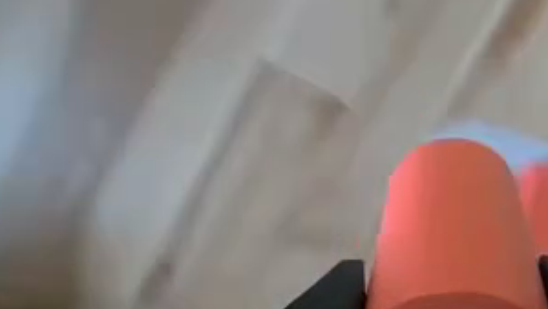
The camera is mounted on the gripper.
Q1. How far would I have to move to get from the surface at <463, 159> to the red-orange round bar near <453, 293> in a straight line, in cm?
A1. Approximately 4.6 cm

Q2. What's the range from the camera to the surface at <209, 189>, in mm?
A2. Approximately 279 mm

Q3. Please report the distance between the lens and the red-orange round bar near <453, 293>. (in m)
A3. Approximately 0.075 m

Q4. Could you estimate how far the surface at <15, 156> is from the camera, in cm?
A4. Approximately 26.5 cm

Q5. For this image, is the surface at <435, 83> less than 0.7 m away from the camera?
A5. Yes

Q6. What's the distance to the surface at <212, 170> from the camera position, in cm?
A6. Approximately 27.7 cm

